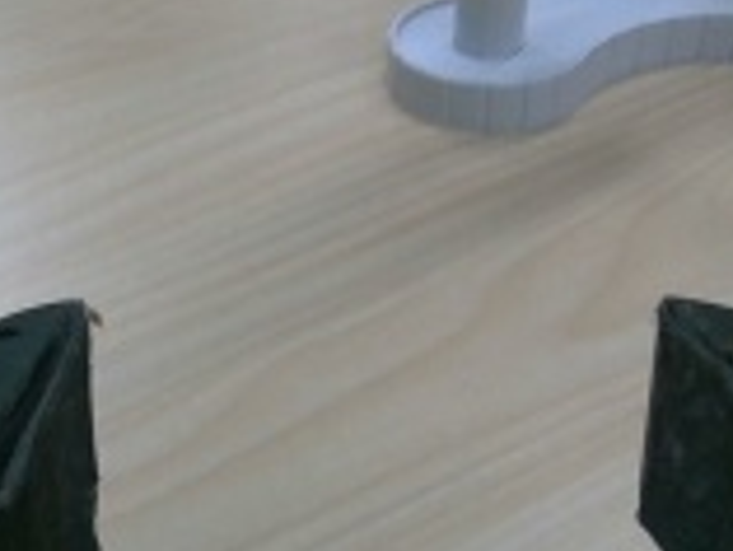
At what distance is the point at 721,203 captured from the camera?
0.260m

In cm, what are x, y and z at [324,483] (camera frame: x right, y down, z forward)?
(-0.8, 4.0, 19.2)

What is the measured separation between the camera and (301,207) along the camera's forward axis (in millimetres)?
258

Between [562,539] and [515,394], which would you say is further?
[515,394]

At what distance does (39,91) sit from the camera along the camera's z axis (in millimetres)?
304

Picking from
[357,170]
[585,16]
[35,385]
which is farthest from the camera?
[585,16]

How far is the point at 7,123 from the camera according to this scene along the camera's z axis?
290 millimetres

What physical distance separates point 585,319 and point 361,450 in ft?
0.203

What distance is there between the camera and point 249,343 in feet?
0.724

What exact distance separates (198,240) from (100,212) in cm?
2.9

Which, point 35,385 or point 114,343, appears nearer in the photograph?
point 35,385

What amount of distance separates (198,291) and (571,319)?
0.085m

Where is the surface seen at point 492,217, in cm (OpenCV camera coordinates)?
(3.1, -1.4, 25.6)

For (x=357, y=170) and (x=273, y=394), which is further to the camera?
(x=357, y=170)

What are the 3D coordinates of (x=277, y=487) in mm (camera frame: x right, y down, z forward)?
(-17, 40, 191)

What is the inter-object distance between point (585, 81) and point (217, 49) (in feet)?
0.378

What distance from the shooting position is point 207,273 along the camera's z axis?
0.239m

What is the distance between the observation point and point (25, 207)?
0.847 ft

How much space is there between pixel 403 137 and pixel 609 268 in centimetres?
7.3

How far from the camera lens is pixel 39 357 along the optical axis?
0.087 m

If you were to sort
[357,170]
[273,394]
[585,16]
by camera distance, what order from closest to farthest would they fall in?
[273,394] < [357,170] < [585,16]

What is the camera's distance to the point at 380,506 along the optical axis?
18.8cm

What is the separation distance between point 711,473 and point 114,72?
25.9cm
